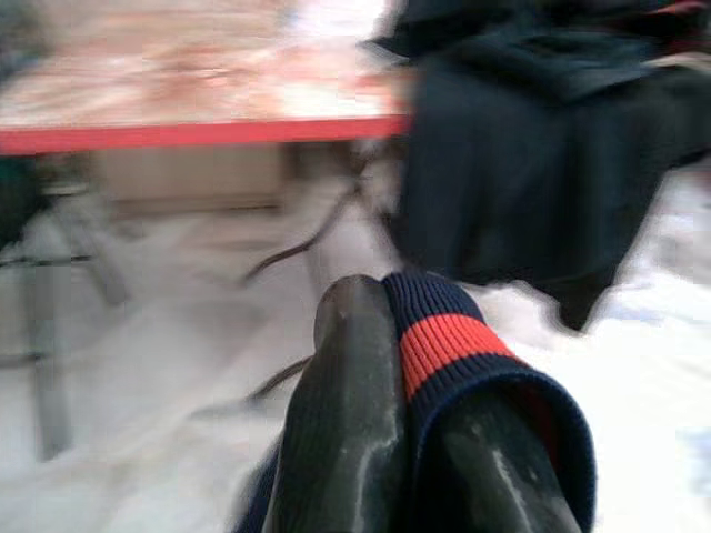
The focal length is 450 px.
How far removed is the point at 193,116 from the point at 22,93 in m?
0.148

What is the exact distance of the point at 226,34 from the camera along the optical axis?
561mm

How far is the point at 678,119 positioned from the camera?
0.407 metres

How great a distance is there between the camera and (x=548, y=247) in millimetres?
440

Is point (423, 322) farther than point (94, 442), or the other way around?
point (94, 442)

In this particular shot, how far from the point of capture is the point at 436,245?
1.402 ft

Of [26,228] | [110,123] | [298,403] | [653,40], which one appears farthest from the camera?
[26,228]

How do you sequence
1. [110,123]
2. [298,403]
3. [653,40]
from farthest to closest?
1. [653,40]
2. [110,123]
3. [298,403]

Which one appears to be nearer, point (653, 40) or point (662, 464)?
point (653, 40)

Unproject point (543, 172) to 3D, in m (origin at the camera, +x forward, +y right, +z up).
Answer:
(0.396, 0.160, 0.081)

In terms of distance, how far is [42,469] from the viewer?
2.794 ft

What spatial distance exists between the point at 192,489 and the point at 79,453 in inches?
9.53

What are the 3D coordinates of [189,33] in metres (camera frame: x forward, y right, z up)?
(0.555, -0.211, 0.285)

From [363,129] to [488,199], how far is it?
4.92 inches

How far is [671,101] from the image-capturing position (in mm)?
405

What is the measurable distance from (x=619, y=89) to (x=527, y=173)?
0.100m

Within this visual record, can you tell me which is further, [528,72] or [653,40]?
[653,40]

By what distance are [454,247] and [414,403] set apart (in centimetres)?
38.3

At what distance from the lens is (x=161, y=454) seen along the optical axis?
886 millimetres

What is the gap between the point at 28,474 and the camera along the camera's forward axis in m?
0.843

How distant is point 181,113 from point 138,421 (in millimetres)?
795

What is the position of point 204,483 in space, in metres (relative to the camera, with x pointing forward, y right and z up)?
(0.852, -0.294, -0.411)

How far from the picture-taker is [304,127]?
368mm
